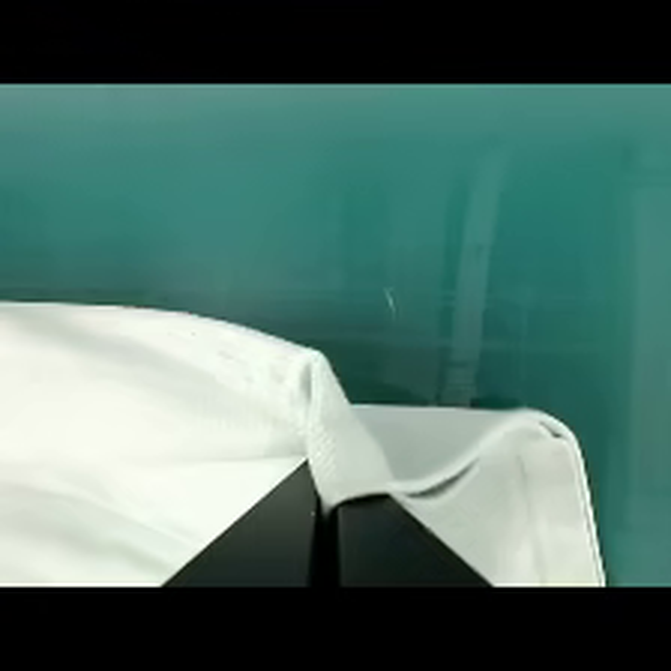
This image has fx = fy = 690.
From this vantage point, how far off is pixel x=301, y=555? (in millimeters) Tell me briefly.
The distance between the lens and pixel x=301, y=555 is 114 mm.
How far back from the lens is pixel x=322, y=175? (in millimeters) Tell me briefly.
The scene depth at pixel x=322, y=175 is 313 mm.
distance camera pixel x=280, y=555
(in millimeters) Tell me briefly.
From the lens, pixel x=280, y=555 is about 113 mm away.
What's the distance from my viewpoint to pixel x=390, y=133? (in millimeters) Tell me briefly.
Along the camera's viewing axis, pixel x=390, y=133 is 308 mm out.
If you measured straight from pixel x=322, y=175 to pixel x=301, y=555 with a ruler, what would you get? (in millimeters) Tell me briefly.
The 3D distance between pixel x=322, y=175 and pixel x=301, y=555 comes to 233 mm.
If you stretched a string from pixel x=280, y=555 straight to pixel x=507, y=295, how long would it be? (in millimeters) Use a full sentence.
In the real scene, pixel x=280, y=555 and pixel x=507, y=295 are separated by 210 mm, point to point.
